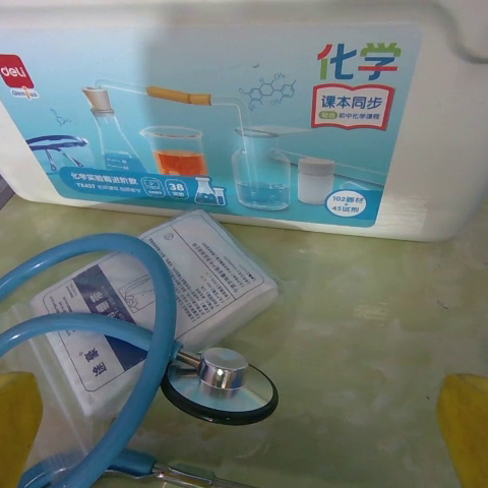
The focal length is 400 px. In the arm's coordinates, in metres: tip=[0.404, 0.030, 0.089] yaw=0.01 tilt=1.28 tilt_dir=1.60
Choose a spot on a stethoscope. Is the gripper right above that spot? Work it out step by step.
Stethoscope: at (214, 385)
Where the gripper would land: (252, 462)
Error right in the picture ~ -0.013 m
Error up in the picture ~ 0.020 m
Picture right, in the arm's axes = (cos(yaw), sin(yaw)) = (cos(0.01), sin(0.01)) = (1.000, 0.010)
Picture up, in the arm's axes = (-sin(yaw), cos(yaw)) = (-0.010, 1.000)
Move = error right * picture right + error up * picture up = -0.013 * (1.000, 0.010) + 0.020 * (-0.010, 1.000) = (-0.013, 0.020) m
Goal = tip + move = (0.404, 0.030) + (-0.013, 0.020) = (0.391, 0.050) m
Length of the move = sqrt((-0.013)**2 + 0.020**2) = 0.024 m
Lined up (within 0.02 m)? 0.024 >= 0.02, so no
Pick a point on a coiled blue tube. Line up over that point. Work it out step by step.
Coiled blue tube: at (88, 470)
Where the gripper would land: (252, 462)
Error right in the picture ~ -0.053 m
Error up in the picture ~ -0.007 m
Picture right, in the arm's axes = (cos(yaw), sin(yaw)) = (cos(0.01), sin(0.01)) = (1.000, 0.010)
Picture up, in the arm's axes = (-sin(yaw), cos(yaw)) = (-0.010, 1.000)
Move = error right * picture right + error up * picture up = -0.053 * (1.000, 0.010) + (-0.007) * (-0.010, 1.000) = (-0.053, -0.008) m
Goal = tip + move = (0.404, 0.030) + (-0.053, -0.008) = (0.351, 0.022) m
Length of the move = sqrt((-0.053)**2 + (-0.008)**2) = 0.054 m
Lined up to begin with (within 0.02 m)? 0.054 >= 0.02, so no
